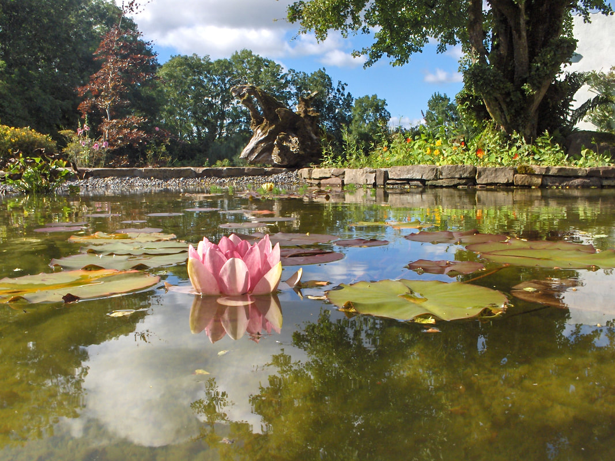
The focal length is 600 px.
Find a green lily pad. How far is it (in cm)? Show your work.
Location: (418, 299)
Endpoints: (327, 297), (506, 302)
Apparent span = sqrt((506 - 327)^2 + (302 - 297)^2) = 179 px
Actual span: about 21.4 cm
Depth = focal length * actual span / apparent span = 600 * 21.4 / 179 = 71.7 cm
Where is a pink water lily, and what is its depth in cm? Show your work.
Location: (235, 267)
Endpoints: (188, 267), (280, 267)
Apparent span = 280 - 188 = 92 px
Actual span: about 11.7 cm
Depth = focal length * actual span / apparent span = 600 * 11.7 / 92 = 76.3 cm
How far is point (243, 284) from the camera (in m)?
0.749
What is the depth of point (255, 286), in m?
0.764
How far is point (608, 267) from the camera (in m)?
0.871
